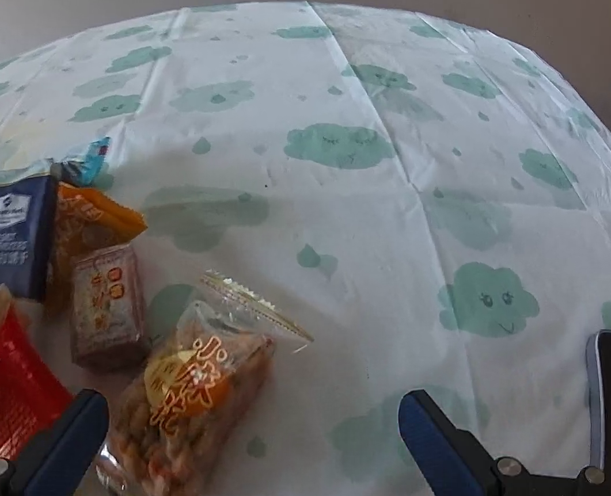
Query: The brown packet at pixel (106, 309) vs the orange packet at pixel (86, 223): is the first one farther from the camera?
Result: nope
Query: Please identify which of pixel (63, 52) and pixel (478, 315) is nearest the camera.
Result: pixel (478, 315)
Query: What depth would a depth sensor at the camera report for pixel (406, 189)? In millimetres, please. Digits only.
Result: 204
Query: How far does the camera sit from pixel (288, 105)? In millimetres, please. Digits only.
Result: 246
